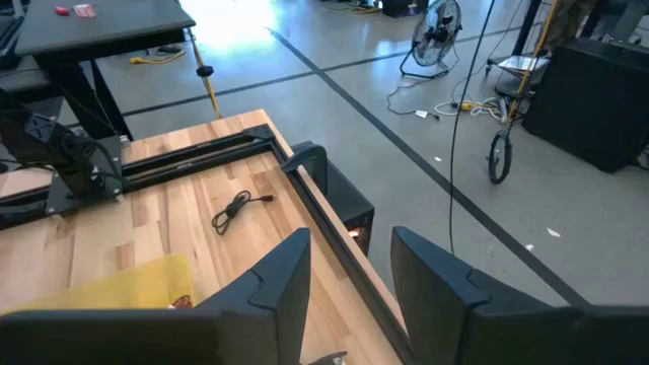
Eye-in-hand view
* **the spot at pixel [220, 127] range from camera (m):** 0.804
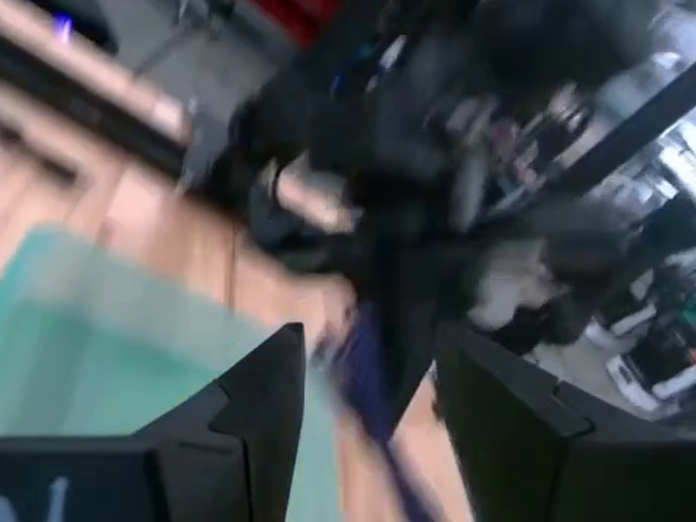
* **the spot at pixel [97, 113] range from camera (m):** 0.516
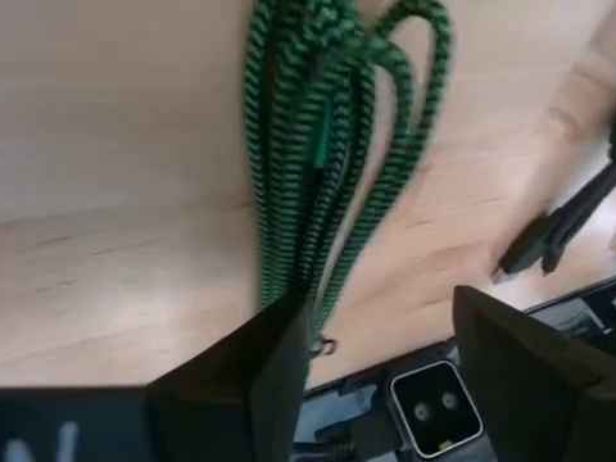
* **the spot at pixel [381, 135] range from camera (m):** 0.094
